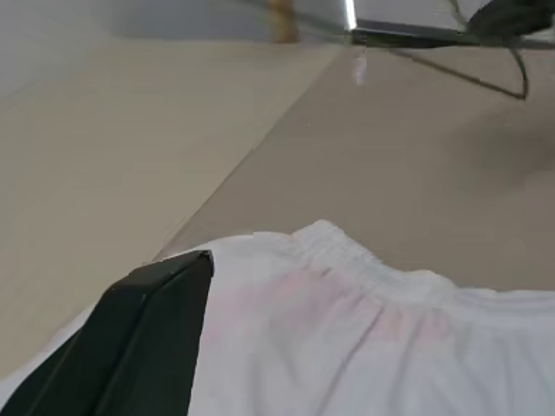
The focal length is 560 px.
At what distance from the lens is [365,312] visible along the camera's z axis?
31.8 centimetres

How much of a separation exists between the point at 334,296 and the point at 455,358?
80 mm

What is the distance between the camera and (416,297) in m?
0.319

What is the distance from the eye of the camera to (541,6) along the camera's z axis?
13.85 inches

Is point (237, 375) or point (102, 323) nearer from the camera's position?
point (102, 323)

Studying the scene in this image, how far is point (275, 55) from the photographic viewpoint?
735 millimetres

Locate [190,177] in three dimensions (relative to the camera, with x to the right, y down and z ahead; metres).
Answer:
(-0.075, -0.026, 0.504)

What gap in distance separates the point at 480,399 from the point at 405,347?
4.8 centimetres

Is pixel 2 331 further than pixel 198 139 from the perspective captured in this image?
No

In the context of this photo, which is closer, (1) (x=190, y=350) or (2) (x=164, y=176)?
(1) (x=190, y=350)

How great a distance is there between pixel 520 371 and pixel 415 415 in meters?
0.060

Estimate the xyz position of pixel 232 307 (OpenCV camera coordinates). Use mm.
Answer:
(-26, 59, 331)

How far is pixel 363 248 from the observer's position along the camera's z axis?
35.5 centimetres

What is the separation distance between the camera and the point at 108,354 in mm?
69

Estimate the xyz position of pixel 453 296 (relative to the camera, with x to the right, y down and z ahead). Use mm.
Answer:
(102, 52, 317)

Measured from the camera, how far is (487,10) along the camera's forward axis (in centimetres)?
39.2

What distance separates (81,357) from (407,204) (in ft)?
1.215

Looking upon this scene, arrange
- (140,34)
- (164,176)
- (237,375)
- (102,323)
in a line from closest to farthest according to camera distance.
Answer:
1. (102,323)
2. (237,375)
3. (164,176)
4. (140,34)

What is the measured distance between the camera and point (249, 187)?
47.5cm

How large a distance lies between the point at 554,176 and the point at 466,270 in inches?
5.17

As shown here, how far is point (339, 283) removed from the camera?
0.337 m

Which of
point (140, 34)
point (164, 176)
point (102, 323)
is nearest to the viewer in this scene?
point (102, 323)

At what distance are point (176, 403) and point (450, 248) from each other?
12.46 inches
